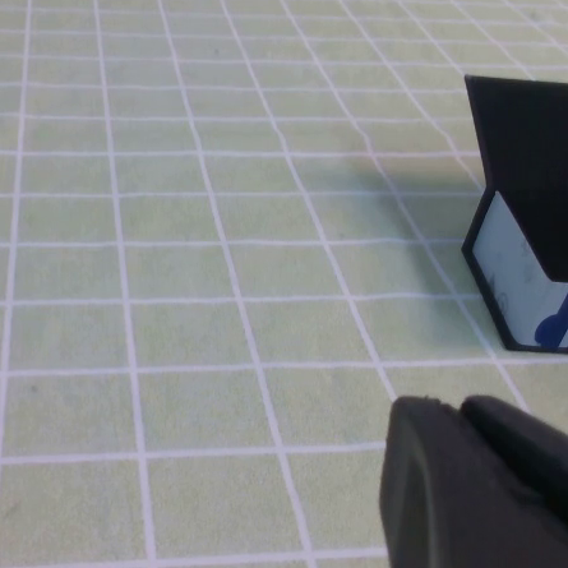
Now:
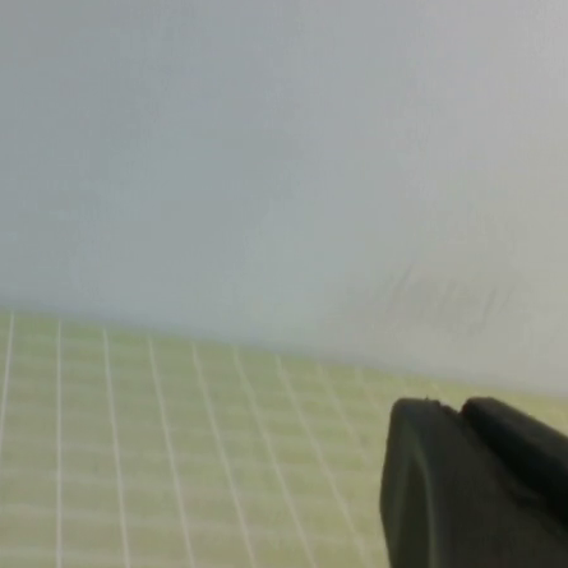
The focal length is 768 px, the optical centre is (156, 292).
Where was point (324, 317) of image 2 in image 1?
out of view
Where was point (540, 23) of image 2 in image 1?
out of view
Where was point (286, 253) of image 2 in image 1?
out of view
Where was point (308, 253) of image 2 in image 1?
out of view
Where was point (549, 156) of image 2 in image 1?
out of view
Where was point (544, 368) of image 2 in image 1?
out of view
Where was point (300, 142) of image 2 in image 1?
out of view
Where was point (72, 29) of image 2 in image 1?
out of view
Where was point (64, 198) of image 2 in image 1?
out of view
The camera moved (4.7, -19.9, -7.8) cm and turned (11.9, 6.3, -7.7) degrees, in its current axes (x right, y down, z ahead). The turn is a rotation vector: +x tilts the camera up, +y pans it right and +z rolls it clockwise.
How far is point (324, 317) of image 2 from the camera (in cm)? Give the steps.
Match in image 1: out of view, so can't triangulate
Estimated depth ≈ 85.1 cm
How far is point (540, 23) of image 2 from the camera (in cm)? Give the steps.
Match in image 1: out of view, so can't triangulate
Estimated depth ≈ 68.9 cm
